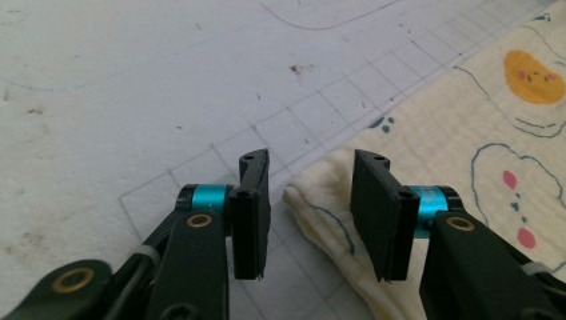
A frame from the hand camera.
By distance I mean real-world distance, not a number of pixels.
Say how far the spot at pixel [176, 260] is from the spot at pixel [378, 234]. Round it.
5 centimetres
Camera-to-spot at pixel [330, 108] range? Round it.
14 centimetres
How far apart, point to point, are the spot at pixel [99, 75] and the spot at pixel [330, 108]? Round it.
11 centimetres
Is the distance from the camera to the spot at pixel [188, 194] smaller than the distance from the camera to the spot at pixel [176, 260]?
no
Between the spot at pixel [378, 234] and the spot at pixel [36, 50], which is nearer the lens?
the spot at pixel [378, 234]
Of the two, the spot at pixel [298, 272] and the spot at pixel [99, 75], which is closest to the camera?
the spot at pixel [298, 272]
